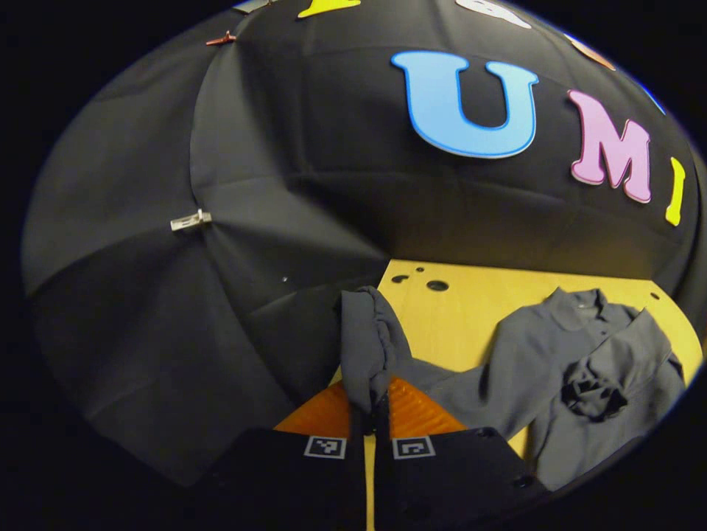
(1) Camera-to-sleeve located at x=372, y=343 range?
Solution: It's 13.0 centimetres away.
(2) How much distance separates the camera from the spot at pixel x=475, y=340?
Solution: Looks like 35.1 centimetres.
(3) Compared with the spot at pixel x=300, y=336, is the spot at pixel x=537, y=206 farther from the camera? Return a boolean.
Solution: false
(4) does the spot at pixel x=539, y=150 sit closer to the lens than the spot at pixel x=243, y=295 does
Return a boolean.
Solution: true
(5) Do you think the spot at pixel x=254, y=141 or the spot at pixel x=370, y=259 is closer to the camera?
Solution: The spot at pixel x=254, y=141.
